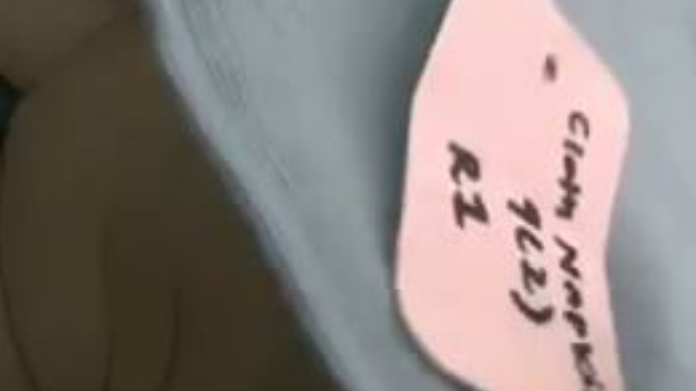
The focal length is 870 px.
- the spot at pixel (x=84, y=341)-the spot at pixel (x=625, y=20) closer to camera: the spot at pixel (x=84, y=341)
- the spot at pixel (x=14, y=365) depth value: 124mm
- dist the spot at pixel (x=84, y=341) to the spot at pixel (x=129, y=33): 49mm
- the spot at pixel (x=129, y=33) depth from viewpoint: 147mm
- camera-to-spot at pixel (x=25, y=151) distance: 134mm
